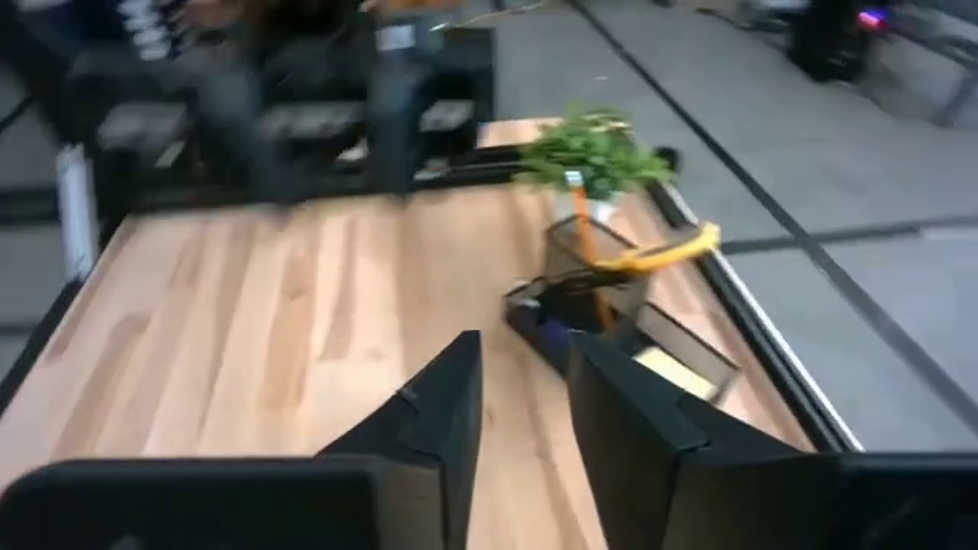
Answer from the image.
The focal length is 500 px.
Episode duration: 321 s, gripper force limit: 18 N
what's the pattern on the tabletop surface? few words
Light and darker wood-grain strips

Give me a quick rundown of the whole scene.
A black two-jaw gripper is over a wooden table with a dark mesh desk organizer on its right side, holding an orange pencil-like item and with a curved yellow object on top. A green plant sits behind the organizer, and dark equipment lines the far edge of the table. The floor beyond is grey with dark lines, and the image is a bit blurry.

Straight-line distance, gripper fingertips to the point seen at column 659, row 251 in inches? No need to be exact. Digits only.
13

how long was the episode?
The episode lasted 321 s.

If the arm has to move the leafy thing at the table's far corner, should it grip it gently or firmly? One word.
Gently

